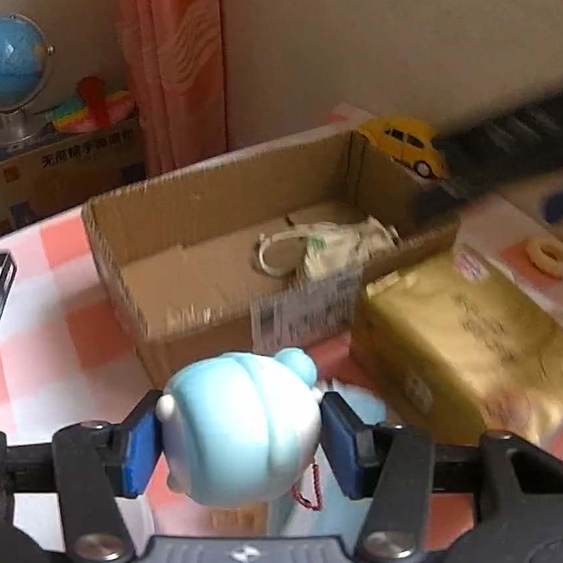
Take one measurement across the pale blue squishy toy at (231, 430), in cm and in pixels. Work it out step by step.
Physical size: about 4.2 cm
Edge pixels: (163, 443), (320, 414)
Size in pixels = sqrt((320 - 163)^2 + (443 - 414)^2) = 160 px
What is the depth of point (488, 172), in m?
0.151
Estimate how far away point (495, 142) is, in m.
0.147
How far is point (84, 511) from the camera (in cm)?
6.8
